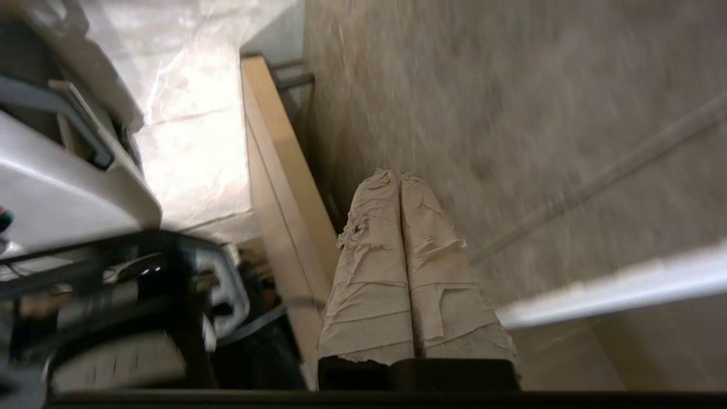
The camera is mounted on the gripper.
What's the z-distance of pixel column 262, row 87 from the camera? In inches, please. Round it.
Somewhere near 29 inches.
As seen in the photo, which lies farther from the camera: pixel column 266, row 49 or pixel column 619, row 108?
Pixel column 266, row 49 is the farther one.
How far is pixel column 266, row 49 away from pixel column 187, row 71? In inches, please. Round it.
Around 6 inches, point to point.
